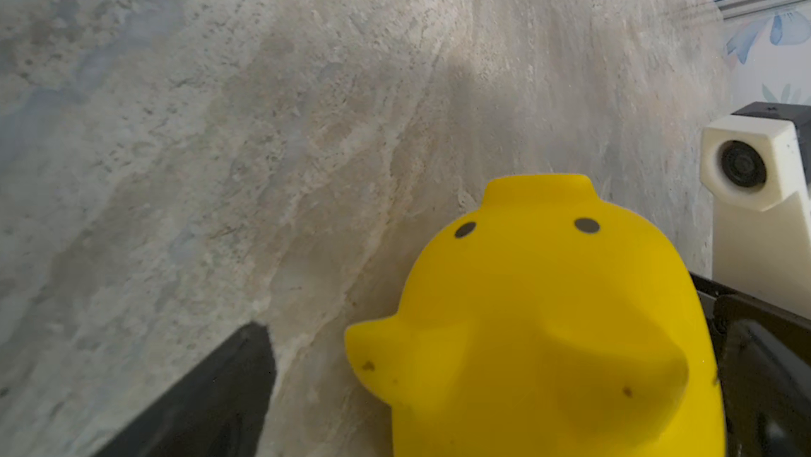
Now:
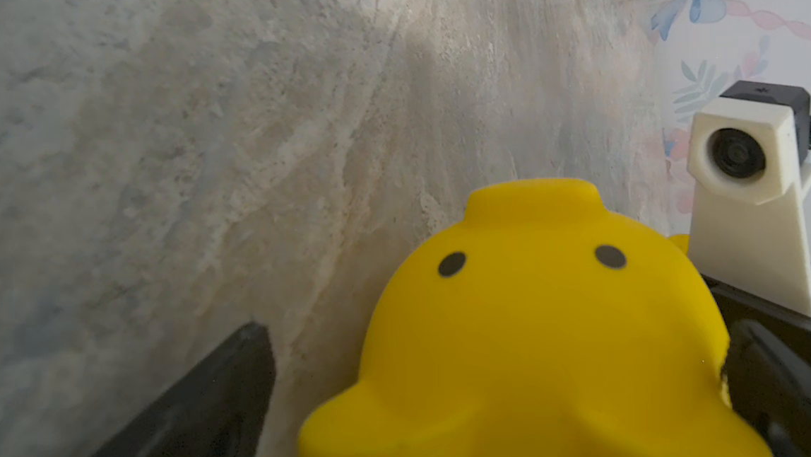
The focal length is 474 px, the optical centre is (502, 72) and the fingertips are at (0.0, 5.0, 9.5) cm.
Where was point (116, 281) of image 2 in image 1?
[226, 223]
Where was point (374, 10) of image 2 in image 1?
[419, 38]
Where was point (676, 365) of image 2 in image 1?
[632, 303]
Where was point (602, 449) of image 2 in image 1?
[557, 350]
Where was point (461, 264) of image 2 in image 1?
[472, 230]
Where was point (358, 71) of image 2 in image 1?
[405, 86]
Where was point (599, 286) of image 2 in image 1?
[575, 245]
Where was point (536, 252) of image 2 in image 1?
[530, 221]
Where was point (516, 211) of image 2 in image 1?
[520, 194]
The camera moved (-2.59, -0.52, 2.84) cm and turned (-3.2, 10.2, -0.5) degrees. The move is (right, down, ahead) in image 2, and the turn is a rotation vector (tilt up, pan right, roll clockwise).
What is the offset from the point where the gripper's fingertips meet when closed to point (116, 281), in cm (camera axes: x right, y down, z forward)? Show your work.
In image 1: (226, 223)
Lens distortion: small
With the camera's turn undone = (226, 223) rotated by (3.2, -10.2, 0.5) degrees = (103, 209)
Disparity in y = 209 - 281 = -72 px
Pixels from centre = 209 - 72 = 137 px
Depth = (focal length * move down - pixels from centre * move ahead) / disparity = (474 * (-0.52) - 137 * 2.84) / (-72) = (-246.48 - 389.08) / (-72) = -635.56 / (-72) = 8.8 cm
Right of the camera: about -7.2 cm
Down from the camera: about 3.6 cm
Offset = (right, down, depth) - fingertips = (-7.2, 3.6, 8.8) - (0.0, 5.0, 9.5) = (-7.2, -1.4, -0.7) cm
If I closed now, would that point be between the fingertips? no
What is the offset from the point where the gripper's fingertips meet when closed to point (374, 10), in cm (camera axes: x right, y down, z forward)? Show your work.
In image 1: (419, 38)
Lens distortion: small
With the camera's turn undone = (419, 38) rotated by (3.2, -10.2, 0.5) degrees = (328, 8)
Disparity in x = 328 - 374 = -46 px
Pixels from centre = 328 - 502 = -174 px
Depth = (focal length * move right - pixels from centre * move ahead) / disparity = (474 * (-2.59) - (-174) * 2.84) / (-46) = (-1227.66 - (-494.16)) / (-46) = -733.5 / (-46) = 15.9 cm
Right of the camera: about -4.3 cm
Down from the camera: about -1.9 cm
Offset = (right, down, depth) - fingertips = (-4.3, -1.9, 15.9) - (0.0, 5.0, 9.5) = (-4.3, -6.9, 6.4) cm
If I closed now, would that point be between the fingertips? no
